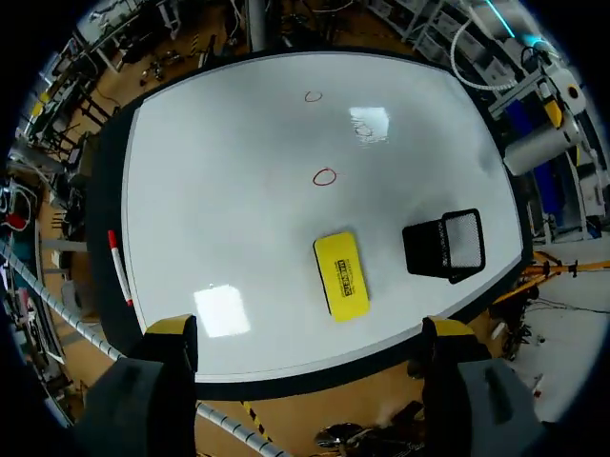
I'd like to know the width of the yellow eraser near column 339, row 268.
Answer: 5.0 centimetres.
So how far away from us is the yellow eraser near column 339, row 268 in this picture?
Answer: 23.8 centimetres.
